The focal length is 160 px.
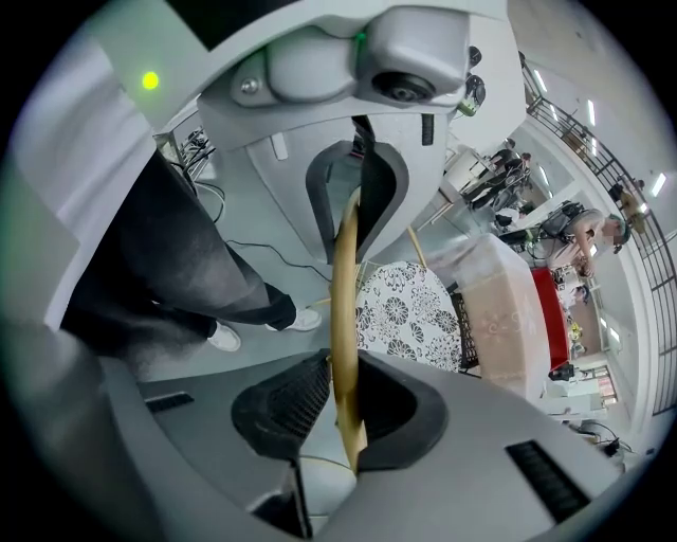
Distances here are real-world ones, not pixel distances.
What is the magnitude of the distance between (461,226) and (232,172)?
108.26 inches

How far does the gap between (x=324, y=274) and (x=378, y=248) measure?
32.23 inches

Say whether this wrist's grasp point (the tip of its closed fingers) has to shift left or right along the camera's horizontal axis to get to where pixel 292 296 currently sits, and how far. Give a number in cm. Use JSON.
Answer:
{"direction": "left", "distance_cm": 25.3}

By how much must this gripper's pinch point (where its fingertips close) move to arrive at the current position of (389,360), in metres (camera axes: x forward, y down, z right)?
(-0.018, 0.002, 0.037)

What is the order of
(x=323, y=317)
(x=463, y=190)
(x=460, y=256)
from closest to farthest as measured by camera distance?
1. (x=460, y=256)
2. (x=323, y=317)
3. (x=463, y=190)

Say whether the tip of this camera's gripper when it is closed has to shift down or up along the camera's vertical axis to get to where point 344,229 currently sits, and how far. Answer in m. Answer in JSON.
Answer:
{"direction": "up", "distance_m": 0.082}

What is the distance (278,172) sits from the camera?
0.065 metres

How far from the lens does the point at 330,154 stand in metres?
0.062

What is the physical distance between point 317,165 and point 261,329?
2.617 feet

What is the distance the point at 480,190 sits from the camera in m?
2.125

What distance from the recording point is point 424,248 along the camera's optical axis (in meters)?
1.410

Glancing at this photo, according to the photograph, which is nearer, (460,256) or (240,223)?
(460,256)

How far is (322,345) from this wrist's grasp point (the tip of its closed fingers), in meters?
0.738

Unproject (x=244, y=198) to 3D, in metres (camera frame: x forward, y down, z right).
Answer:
(0.922, -0.488, -0.650)

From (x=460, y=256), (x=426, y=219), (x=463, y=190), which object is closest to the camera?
(x=460, y=256)

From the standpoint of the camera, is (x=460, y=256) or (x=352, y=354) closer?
(x=352, y=354)

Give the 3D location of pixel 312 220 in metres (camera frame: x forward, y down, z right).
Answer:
(0.094, -0.031, -0.018)

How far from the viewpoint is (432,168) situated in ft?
0.216

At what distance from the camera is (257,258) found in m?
0.821

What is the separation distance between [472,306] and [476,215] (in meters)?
3.030

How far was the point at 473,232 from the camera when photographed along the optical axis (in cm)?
202.6

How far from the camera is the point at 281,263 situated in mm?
862

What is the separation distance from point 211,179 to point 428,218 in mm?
1833

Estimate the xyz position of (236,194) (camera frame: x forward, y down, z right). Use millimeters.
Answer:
(912, -525, -719)

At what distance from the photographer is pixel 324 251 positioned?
0.116 m
